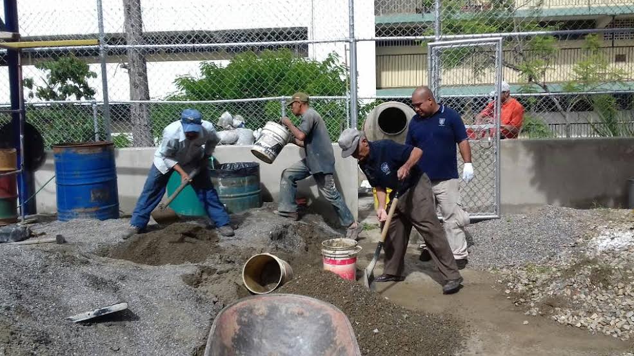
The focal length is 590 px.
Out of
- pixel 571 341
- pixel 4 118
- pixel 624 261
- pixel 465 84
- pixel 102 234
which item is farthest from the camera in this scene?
pixel 4 118

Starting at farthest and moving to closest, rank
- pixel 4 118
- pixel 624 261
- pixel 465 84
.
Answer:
pixel 4 118 > pixel 465 84 > pixel 624 261

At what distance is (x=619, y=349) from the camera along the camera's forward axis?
14.6 feet

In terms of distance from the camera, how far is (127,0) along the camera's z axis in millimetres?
9739

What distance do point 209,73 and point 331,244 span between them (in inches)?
261

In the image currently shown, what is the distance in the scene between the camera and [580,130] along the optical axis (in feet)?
29.8

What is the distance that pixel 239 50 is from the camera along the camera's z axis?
11.0 metres

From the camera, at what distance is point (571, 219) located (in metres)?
7.21

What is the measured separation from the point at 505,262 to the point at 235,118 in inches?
190

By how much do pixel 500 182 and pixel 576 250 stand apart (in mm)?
1718

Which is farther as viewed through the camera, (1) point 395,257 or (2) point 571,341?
(1) point 395,257

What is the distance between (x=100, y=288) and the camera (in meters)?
4.70

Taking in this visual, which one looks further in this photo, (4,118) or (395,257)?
(4,118)

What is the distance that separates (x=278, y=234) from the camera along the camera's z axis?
7053mm

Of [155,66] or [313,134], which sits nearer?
[313,134]

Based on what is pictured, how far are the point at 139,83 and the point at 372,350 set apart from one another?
278 inches

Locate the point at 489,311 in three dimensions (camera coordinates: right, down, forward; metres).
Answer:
(1.54, 1.19, 5.30)

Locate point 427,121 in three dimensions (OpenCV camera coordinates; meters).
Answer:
(1.15, -0.59, 6.16)

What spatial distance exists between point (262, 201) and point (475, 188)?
9.61ft

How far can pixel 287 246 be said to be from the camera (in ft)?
23.0

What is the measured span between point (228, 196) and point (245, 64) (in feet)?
12.5

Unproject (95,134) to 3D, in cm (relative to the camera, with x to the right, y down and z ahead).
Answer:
(-325, -63, 871)

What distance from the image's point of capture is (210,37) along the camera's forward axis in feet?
40.6
